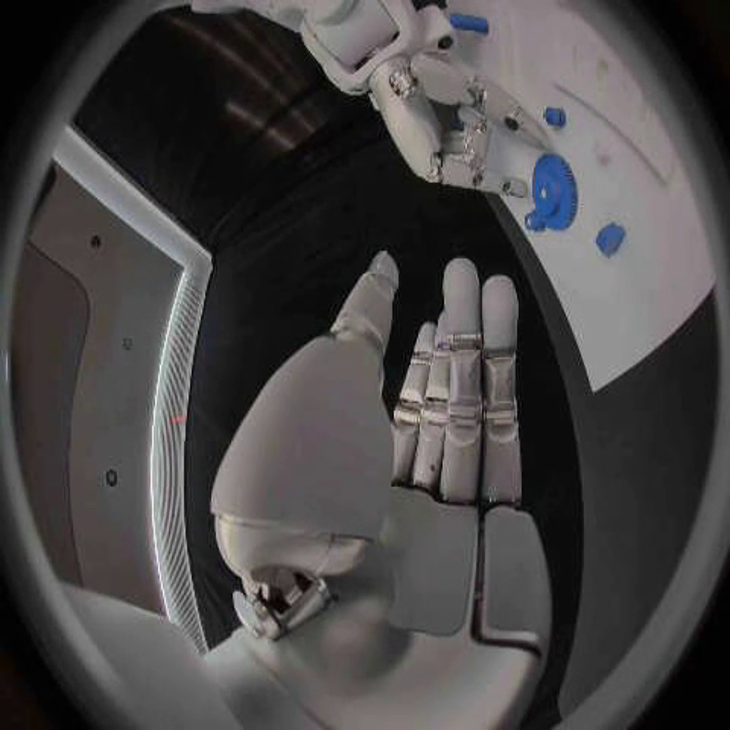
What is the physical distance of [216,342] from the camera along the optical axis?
93.5cm

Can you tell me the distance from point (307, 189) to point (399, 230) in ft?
1.99

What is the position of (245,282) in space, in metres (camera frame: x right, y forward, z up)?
(-0.622, 0.931, 0.346)

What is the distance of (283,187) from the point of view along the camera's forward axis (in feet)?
3.23

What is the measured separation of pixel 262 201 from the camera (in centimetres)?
105.6

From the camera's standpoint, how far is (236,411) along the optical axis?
77.0cm

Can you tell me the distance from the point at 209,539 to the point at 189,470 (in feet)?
1.08

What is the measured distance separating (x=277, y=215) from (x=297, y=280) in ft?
1.55

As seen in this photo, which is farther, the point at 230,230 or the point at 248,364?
the point at 230,230

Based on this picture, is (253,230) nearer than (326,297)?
No

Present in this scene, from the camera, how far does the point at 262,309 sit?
82.6 cm

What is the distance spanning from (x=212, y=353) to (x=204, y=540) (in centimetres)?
79.1

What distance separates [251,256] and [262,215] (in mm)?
261

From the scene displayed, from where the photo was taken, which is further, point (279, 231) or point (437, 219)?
point (279, 231)

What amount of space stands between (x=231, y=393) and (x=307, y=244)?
0.61 m

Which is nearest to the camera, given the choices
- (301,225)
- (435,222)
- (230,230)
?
(435,222)

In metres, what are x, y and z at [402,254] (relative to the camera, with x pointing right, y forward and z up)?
(0.113, 0.630, 0.287)

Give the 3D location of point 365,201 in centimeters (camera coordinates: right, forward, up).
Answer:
(-0.5, 73.9, 52.9)

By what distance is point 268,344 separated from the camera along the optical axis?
30.20 inches

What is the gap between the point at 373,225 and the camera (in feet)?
2.29

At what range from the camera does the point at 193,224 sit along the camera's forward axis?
3.332ft

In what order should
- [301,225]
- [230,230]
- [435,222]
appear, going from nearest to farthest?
[435,222] → [301,225] → [230,230]

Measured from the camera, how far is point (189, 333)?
1.03 m
